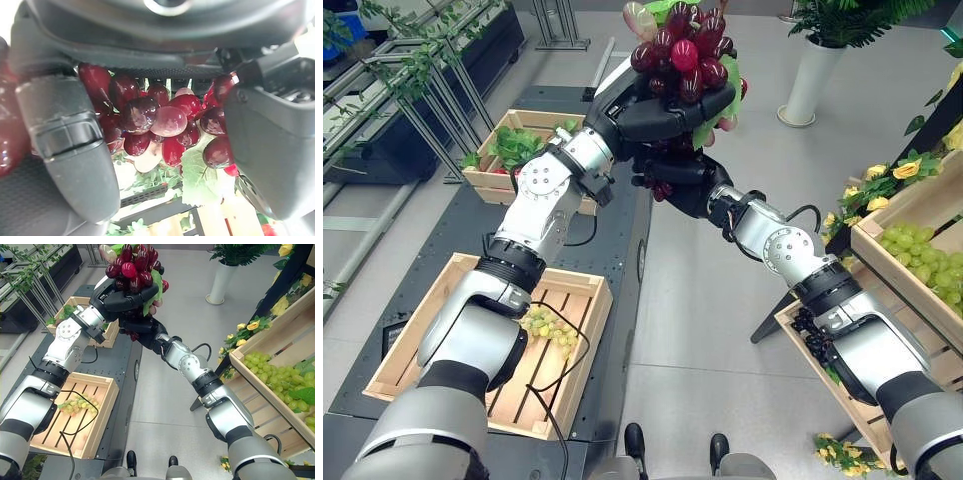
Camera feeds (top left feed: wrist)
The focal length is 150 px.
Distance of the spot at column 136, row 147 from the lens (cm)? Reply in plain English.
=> The spot at column 136, row 147 lies at roughly 10.1 centimetres from the camera.
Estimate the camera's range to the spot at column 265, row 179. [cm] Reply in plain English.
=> The z-distance from the camera to the spot at column 265, row 179 is 6.5 centimetres.
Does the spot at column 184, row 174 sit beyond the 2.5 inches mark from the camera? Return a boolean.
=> true
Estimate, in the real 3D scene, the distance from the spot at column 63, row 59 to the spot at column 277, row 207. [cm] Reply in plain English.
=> The vector from the spot at column 63, row 59 to the spot at column 277, row 207 has a length of 11.0 centimetres.
